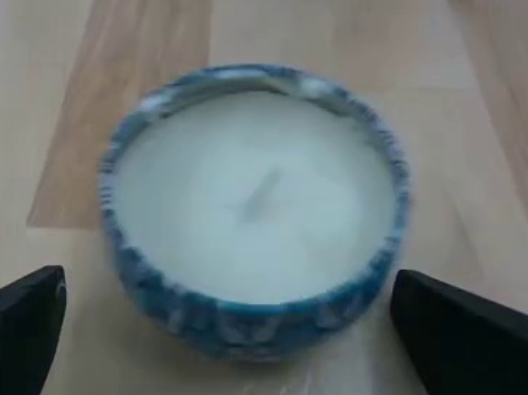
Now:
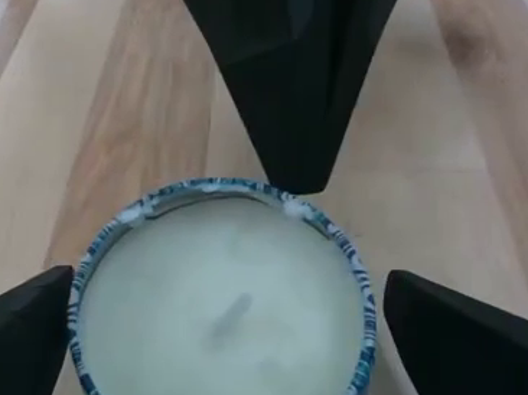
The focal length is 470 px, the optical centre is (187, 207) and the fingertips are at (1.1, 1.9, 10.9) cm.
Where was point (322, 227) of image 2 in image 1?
[340, 100]
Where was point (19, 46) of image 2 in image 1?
out of view
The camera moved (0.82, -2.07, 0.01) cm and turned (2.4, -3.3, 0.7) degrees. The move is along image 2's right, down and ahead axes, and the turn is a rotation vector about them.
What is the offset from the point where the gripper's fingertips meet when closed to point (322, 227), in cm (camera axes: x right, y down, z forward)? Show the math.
Same point in image 1: (340, 100)
Lens distortion: small
Corrected for the turn = (340, 100) rotated by (-2.4, 3.3, -0.7) degrees = (368, 117)
Disparity in y = 117 - 227 = -110 px
Pixels from centre = 117 - 207 = -90 px
Depth = (focal length * move down - pixels from centre * move ahead) / disparity = (470 * (-2.07) - (-90) * 0.01) / (-110) = (-972.9 - (-0.9)) / (-110) = -972 / (-110) = 8.8 cm
Right of the camera = (x - centre x) * depth / focal length = (322 - 187) * 8.8 / 470 = 2.5 cm
Down from the camera = (y - centre y) * depth / focal length = (227 - 207) * 8.8 / 470 = 0.4 cm
Offset = (right, down, depth) - fingertips = (2.5, 0.4, 8.8) - (1.1, 1.9, 10.9) = (1.4, -1.5, -2.1) cm
Between the fingers? no
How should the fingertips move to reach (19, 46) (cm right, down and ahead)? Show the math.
Same point in image 1: out of view, so can't triangulate
Estimated depth ~ 20.3 cm
Right of the camera = (x - centre x) * depth / focal length = (19 - 187) * 20.3 / 470 = -7.3 cm
Down from the camera = (y - centre y) * depth / focal length = (46 - 207) * 20.3 / 470 = -7.0 cm
Offset = (right, down, depth) - fingertips = (-7.3, -7.0, 20.3) - (1.1, 1.9, 10.9) = (-8.4, -8.9, 9.4) cm
Between the fingers? no
